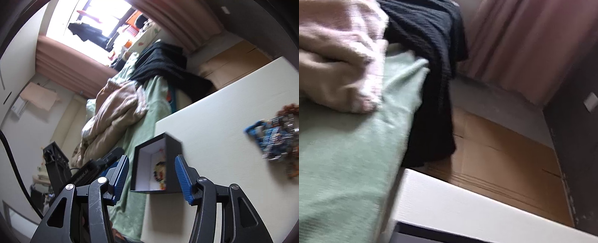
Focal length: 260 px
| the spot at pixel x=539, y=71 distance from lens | 4.9 ft |
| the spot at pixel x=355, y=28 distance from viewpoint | 1.2 ft |
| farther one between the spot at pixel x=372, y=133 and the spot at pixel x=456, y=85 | the spot at pixel x=456, y=85 |
